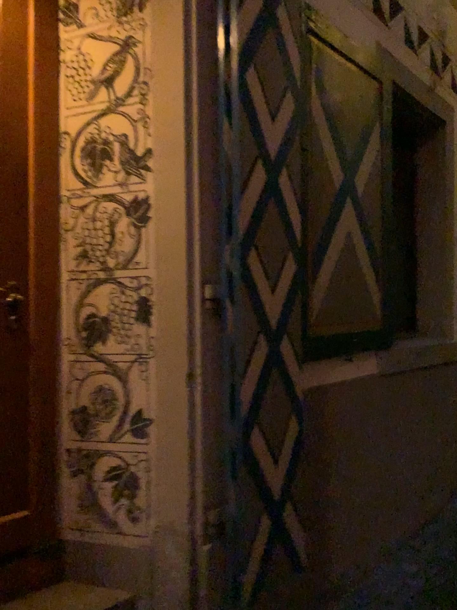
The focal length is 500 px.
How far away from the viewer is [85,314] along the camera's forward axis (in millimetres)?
1881

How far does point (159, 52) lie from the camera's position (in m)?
1.75

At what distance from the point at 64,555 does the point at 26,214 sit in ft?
4.15

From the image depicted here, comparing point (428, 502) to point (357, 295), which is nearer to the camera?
point (357, 295)

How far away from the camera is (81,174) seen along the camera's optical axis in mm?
1905

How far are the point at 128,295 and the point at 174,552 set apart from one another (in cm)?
90

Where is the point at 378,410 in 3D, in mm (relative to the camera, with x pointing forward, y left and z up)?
(2643, -791, -584)

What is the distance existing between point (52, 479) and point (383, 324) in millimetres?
1789

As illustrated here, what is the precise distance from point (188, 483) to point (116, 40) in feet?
5.24

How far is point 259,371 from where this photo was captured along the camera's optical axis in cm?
173

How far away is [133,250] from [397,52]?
7.06ft

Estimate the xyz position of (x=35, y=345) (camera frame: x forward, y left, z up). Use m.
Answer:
(1.85, 0.70, -0.17)

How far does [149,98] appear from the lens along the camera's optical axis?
5.86ft

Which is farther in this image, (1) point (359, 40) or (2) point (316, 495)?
(1) point (359, 40)

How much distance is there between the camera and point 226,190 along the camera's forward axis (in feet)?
5.51

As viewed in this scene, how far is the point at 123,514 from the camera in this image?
1816 mm

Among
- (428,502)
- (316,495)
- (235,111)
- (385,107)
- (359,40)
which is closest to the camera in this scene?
(235,111)

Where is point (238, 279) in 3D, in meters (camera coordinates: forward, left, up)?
(1.66, -0.03, 0.06)

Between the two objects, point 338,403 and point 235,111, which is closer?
point 235,111

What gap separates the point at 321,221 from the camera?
2.21 m

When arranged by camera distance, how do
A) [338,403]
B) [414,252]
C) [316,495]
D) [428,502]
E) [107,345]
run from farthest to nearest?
[414,252]
[428,502]
[338,403]
[316,495]
[107,345]

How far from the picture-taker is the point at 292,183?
1919 millimetres

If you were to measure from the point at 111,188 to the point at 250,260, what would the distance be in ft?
1.95
